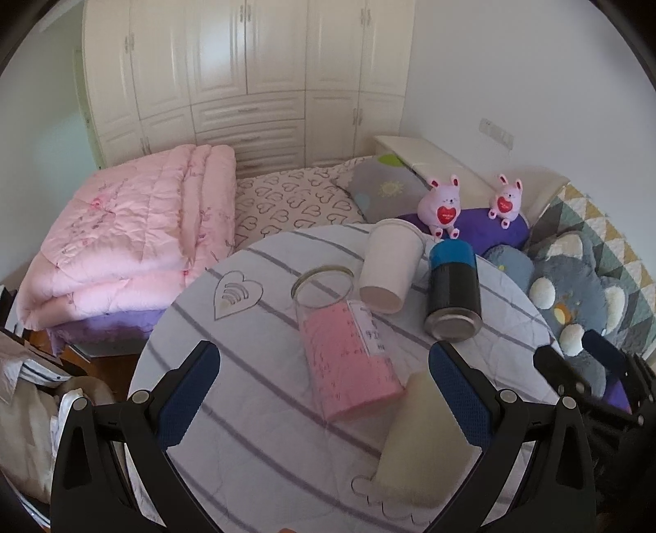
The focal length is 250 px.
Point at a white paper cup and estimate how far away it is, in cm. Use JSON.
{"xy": [390, 267], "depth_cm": 25.0}
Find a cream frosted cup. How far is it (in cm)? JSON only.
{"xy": [422, 443], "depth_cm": 12.9}
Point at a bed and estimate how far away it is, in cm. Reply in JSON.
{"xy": [287, 201], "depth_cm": 115.4}
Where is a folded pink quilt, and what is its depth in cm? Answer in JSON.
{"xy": [131, 238], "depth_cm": 58.6}
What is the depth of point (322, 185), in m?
1.26
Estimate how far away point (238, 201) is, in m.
1.15
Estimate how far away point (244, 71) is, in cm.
116.9
